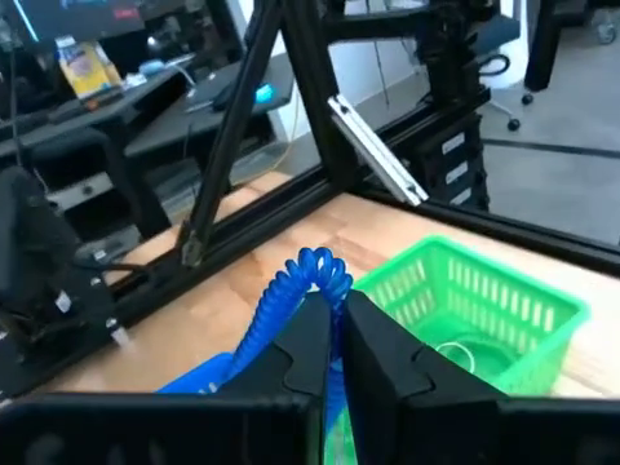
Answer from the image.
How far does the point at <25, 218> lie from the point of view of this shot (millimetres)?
207 millimetres
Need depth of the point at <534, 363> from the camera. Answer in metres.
0.191 metres
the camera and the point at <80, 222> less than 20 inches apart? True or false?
true
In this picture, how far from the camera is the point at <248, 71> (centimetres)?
40.9 centimetres
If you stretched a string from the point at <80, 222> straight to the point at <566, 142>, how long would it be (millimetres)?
2343 millimetres
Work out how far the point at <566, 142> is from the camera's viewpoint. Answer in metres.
2.080 metres
